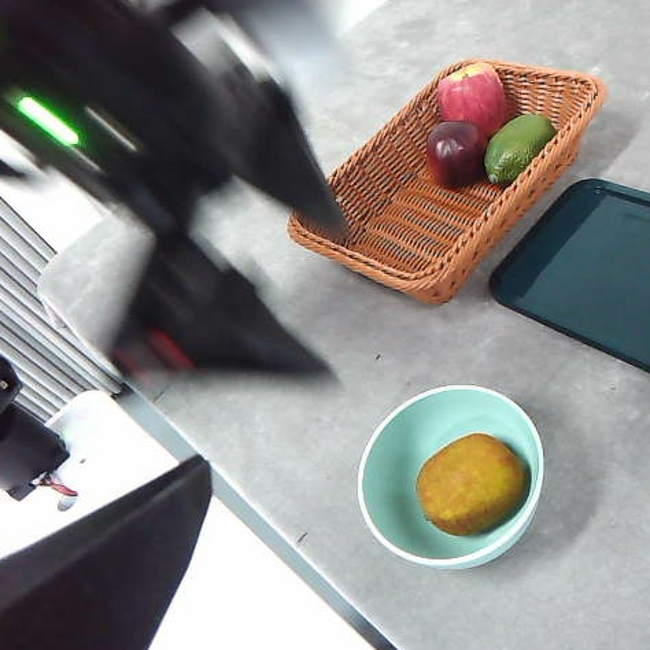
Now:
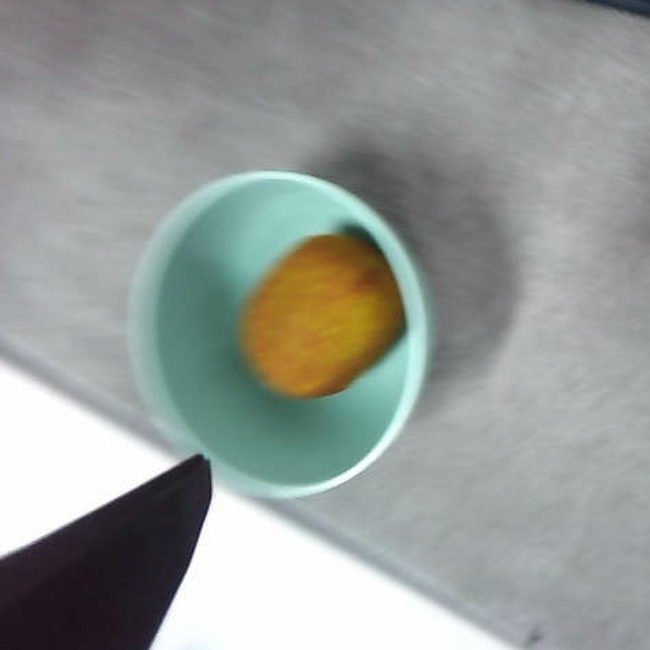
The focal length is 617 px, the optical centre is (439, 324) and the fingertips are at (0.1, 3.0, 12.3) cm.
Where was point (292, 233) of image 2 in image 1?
[463, 432]
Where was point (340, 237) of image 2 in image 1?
[494, 438]
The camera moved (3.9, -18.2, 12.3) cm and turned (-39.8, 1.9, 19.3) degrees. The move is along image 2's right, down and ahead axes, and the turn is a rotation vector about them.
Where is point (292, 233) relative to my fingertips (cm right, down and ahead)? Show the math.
Match in image 1: (463, 432)
Lens distortion: small
With the camera's turn undone = (463, 432) rotated by (39.8, -1.9, -19.3) degrees = (402, -34)
Disparity in y = -34 - 233 = -267 px
Pixels from centre = -34 - 324 = -358 px
Depth = (focal length × move down - pixels from centre × move ahead) / disparity = (617 × (-18.2) - (-358) × 12.3) / (-267) = (-11229.4 - (-4403.4)) / (-267) = -6826 / (-267) = 25.6 cm
Right of the camera = (x - centre x) × depth / focal length = (292 - 439) × 25.6 / 617 = -6.1 cm
Down from the camera = (y - centre y) × depth / focal length = (233 - 324) × 25.6 / 617 = -3.8 cm
From the fingertips = (right, down, depth) - fingertips = (-6.1, -3.8, 25.6) - (0.1, 3.0, 12.3) = (-6.2, -6.8, 13.3) cm
Between the fingers? no
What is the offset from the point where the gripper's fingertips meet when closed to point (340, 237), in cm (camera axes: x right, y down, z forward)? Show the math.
Match in image 1: (494, 438)
Lens distortion: small
With the camera's turn undone = (494, 438) rotated by (39.8, -1.9, -19.3) degrees = (437, -39)
Disparity in y = -39 - 237 = -276 px
Pixels from centre = -39 - 324 = -363 px
Depth = (focal length × move down - pixels from centre × move ahead) / disparity = (617 × (-18.2) - (-363) × 12.3) / (-276) = (-11229.4 - (-4464.9)) / (-276) = -6764.5 / (-276) = 24.5 cm
Right of the camera = (x - centre x) × depth / focal length = (340 - 439) × 24.5 / 617 = -3.9 cm
Down from the camera = (y - centre y) × depth / focal length = (237 - 324) × 24.5 / 617 = -3.5 cm
From the fingertips = (right, down, depth) - fingertips = (-3.9, -3.5, 24.5) - (0.1, 3.0, 12.3) = (-4.0, -6.5, 12.2) cm
Between the fingers? no
